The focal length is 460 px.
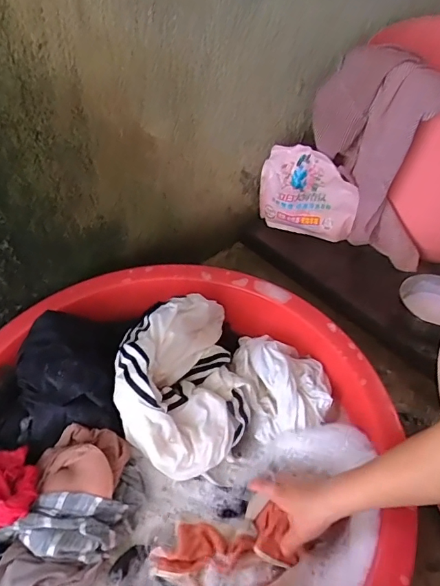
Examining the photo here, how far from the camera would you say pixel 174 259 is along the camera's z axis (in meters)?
0.993

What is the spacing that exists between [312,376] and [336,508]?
0.250 metres

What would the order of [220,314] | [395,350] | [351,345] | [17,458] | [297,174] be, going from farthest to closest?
[297,174] > [395,350] > [220,314] > [351,345] > [17,458]

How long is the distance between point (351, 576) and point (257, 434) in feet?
0.734

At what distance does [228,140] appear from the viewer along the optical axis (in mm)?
944

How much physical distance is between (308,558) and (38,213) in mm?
646

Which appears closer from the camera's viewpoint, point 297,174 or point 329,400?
point 329,400

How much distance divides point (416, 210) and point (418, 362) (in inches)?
12.55

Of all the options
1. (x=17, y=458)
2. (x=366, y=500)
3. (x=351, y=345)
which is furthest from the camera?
(x=351, y=345)

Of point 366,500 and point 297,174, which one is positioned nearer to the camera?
point 366,500

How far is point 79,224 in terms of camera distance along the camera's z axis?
0.793 metres

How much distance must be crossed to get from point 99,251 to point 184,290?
0.178 metres

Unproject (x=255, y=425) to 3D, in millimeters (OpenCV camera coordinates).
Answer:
(55, 208, 717)

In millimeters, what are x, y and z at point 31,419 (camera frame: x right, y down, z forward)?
(-292, 196, 706)

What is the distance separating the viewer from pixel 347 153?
94.9 cm

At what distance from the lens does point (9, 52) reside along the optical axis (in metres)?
0.573

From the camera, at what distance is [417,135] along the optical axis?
0.785m

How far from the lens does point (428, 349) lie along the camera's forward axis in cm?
86.7

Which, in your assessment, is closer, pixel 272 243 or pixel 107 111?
pixel 107 111

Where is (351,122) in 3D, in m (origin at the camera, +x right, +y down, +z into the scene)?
(0.255, -0.330, 0.881)

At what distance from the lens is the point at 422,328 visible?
86.8 cm

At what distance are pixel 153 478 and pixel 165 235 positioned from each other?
48.4 centimetres

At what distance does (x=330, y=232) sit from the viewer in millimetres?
1061
